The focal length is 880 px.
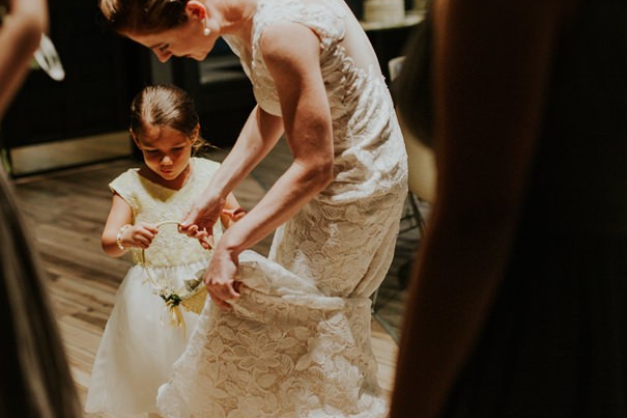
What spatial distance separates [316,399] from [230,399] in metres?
0.22

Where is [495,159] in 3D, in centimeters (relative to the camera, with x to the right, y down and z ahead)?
(16, -4, 80)

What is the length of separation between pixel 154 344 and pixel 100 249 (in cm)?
251

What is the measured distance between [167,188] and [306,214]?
2.23ft

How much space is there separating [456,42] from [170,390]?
1.69 meters

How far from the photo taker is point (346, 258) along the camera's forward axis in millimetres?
2152

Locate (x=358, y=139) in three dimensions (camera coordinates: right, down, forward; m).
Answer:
(0.11, -0.17, 2.11)

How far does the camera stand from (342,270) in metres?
2.16

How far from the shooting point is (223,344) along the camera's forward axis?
217cm

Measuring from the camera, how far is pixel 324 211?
6.96ft

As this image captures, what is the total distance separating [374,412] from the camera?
7.32ft

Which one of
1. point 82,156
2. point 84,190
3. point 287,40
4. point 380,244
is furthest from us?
point 82,156

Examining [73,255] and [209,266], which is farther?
[73,255]

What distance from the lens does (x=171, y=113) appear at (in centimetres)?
254

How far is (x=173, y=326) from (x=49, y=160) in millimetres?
5383

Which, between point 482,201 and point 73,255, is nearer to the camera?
point 482,201

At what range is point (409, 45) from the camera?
3.16 feet

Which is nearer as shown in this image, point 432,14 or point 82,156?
point 432,14

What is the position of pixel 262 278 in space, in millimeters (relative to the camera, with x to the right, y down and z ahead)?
(-119, 162, 2065)

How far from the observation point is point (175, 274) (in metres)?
2.63

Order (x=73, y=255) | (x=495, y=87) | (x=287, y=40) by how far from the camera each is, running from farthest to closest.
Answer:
(x=73, y=255) → (x=287, y=40) → (x=495, y=87)

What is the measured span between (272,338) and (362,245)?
1.03 feet

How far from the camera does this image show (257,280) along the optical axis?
206 cm
